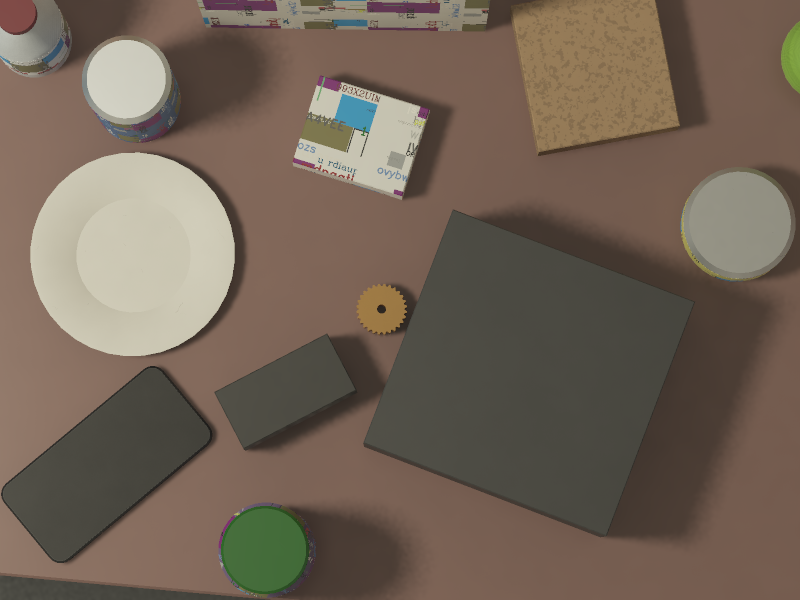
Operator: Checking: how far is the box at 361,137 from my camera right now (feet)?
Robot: 8.8ft.
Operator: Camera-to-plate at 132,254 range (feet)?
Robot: 8.9ft.
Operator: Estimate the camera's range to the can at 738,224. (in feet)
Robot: 8.8ft.
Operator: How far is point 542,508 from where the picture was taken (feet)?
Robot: 8.6ft.
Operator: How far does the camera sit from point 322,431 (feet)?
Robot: 8.9ft.
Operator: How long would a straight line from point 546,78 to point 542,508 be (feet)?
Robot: 1.1ft.
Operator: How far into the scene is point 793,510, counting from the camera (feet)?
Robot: 8.9ft.
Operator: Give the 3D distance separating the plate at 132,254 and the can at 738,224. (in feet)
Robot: 1.5ft.
